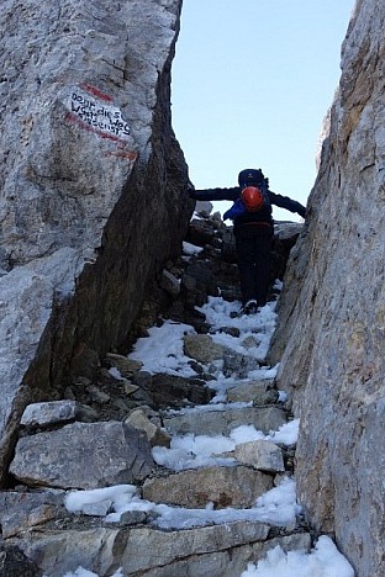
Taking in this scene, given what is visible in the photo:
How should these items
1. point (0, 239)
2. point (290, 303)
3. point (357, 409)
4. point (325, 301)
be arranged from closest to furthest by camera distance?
point (357, 409)
point (325, 301)
point (0, 239)
point (290, 303)

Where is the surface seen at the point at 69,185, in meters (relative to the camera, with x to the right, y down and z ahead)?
(-1.51, -1.27, 9.06)

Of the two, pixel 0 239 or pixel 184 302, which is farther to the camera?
pixel 184 302

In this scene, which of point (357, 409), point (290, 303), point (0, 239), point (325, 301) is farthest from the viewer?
point (290, 303)

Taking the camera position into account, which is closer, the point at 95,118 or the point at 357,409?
the point at 357,409

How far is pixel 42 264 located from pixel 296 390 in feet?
10.4

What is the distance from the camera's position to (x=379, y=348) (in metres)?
5.17

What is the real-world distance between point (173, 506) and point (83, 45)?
6.68 meters

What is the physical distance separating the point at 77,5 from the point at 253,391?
6475 mm

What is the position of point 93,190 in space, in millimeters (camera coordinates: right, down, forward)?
(-1221, -1206, 9075)

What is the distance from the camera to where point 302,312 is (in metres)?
8.58

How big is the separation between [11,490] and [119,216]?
12.9 feet

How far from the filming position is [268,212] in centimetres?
1218

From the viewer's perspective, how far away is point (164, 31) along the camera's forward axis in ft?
37.6

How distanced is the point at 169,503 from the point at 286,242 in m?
8.15

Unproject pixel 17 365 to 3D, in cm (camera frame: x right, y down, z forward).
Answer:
(-169, 75, 718)

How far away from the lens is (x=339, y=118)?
7.15 metres

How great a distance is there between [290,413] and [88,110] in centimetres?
461

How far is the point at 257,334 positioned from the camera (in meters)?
10.8

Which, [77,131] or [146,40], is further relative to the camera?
[146,40]

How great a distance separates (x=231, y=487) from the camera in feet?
21.1

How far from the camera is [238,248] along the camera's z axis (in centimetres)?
1214

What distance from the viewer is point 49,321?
24.9ft
